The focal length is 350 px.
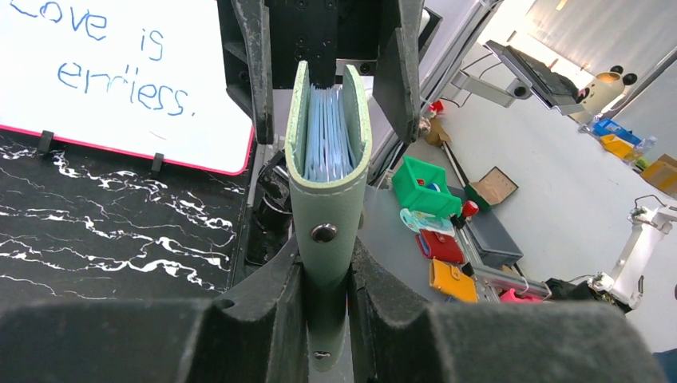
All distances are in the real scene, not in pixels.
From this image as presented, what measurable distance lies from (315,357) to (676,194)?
2564 mm

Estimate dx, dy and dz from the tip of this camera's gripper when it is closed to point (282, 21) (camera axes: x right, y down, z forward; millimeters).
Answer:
(-24, -110, 33)

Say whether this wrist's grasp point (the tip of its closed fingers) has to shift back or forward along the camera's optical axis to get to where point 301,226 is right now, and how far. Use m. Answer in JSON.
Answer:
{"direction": "back", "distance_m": 0.058}

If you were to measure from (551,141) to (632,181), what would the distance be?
0.627 m

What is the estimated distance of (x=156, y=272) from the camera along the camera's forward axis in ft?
1.524

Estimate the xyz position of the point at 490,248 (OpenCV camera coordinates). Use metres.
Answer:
(1.118, 0.379, 2.425)

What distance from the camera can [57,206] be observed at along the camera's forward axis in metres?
0.468

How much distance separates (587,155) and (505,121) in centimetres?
78.7

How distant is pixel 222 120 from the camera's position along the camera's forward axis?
615mm

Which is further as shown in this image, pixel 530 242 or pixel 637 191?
pixel 530 242

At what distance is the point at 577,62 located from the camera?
272.3cm

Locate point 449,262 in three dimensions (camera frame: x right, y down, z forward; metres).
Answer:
(0.265, 0.153, 0.776)

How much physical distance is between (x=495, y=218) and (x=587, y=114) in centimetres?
98.9

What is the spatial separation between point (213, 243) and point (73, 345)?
1.765ft

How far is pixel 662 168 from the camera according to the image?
194.4 cm

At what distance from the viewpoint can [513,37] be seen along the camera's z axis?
3319 mm

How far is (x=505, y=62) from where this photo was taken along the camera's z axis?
63.2cm

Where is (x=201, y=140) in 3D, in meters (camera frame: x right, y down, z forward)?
(-0.229, -0.096, 0.603)

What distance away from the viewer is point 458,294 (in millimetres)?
705

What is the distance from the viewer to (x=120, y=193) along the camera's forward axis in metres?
0.529

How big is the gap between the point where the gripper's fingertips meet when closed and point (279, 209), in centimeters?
42.5

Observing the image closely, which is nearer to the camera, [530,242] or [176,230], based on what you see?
[176,230]

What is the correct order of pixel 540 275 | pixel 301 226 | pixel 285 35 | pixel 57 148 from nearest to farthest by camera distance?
pixel 301 226 → pixel 285 35 → pixel 57 148 → pixel 540 275

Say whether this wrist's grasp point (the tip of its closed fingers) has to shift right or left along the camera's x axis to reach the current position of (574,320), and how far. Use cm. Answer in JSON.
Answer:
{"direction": "right", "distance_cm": 2.5}

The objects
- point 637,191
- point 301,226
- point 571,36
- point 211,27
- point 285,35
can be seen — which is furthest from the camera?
point 571,36

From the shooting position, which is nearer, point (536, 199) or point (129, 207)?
point (129, 207)

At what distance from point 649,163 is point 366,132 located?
9.095ft
